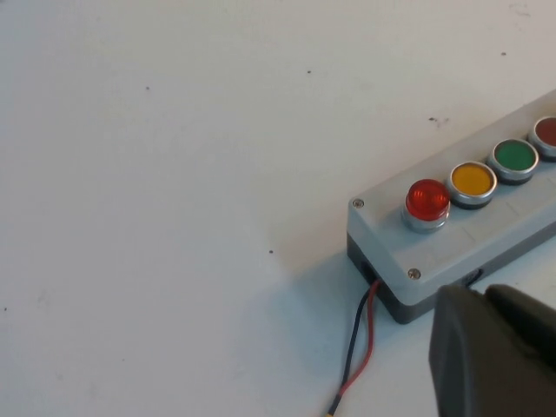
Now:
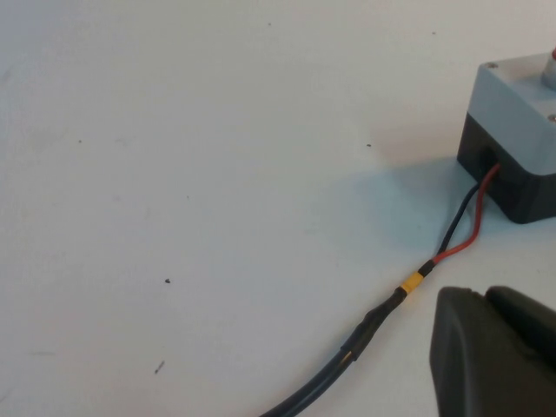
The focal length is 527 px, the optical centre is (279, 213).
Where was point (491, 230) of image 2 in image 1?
[382, 337]
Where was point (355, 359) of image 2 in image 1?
out of view
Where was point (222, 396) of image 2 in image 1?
out of view
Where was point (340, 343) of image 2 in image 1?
out of view
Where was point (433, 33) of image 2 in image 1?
[306, 78]
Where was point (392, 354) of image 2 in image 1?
out of view
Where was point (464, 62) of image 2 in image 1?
[339, 118]
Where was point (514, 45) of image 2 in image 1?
[382, 85]
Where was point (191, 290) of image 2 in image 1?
out of view
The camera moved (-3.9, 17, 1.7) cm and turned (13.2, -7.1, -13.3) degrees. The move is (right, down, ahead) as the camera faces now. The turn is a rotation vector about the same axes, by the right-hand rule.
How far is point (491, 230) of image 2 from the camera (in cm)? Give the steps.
In image 1: (382, 337)
Lens distortion: small
Corrected for the turn = (382, 337) rotated by (-13.2, 7.1, 13.3) degrees = (414, 513)
Shift in y = 513 - 230 = 283 px
Pixels from centre = 513 - 213 = 300 px
Depth = (focal length · move down - pixels from centre · move ahead) / shift = (527 · 17 - 300 · 1.7) / 283 = (8959 - 510) / 283 = 8449 / 283 = 29.9 cm
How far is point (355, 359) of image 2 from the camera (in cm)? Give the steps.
In image 1: out of view, so can't triangulate
Estimated depth ≈ 24.4 cm
